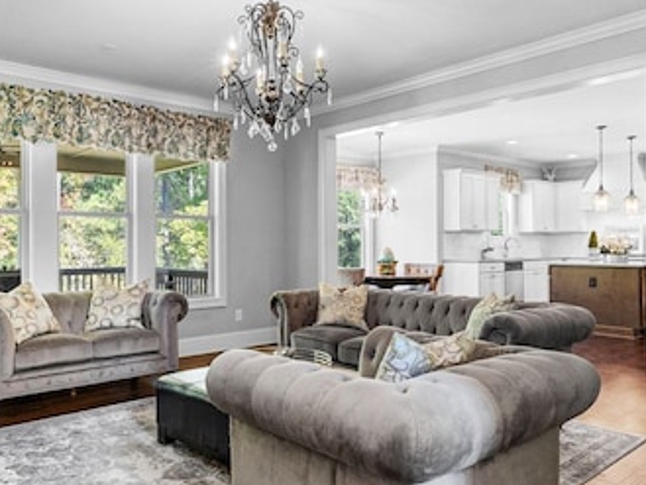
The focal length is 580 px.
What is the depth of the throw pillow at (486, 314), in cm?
368.3
